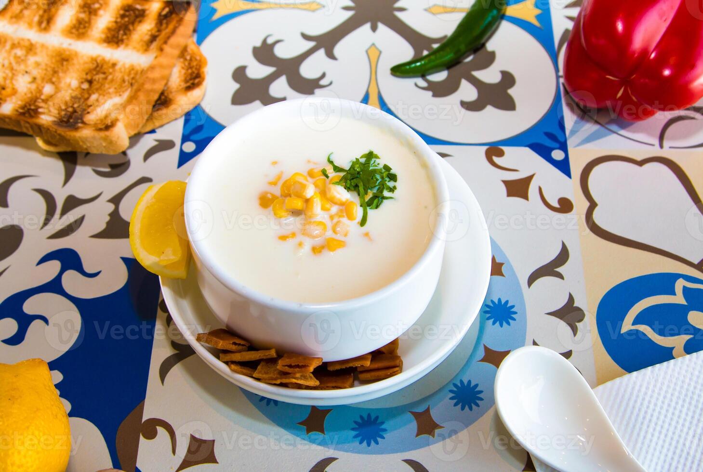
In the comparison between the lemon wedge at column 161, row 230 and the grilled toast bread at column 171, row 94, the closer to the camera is the lemon wedge.
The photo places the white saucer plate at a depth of 40 centimeters.
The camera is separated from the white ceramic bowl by 36 centimeters.
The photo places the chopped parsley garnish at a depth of 39 centimeters.
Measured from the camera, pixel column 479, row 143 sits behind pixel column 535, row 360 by 12 centimeters.
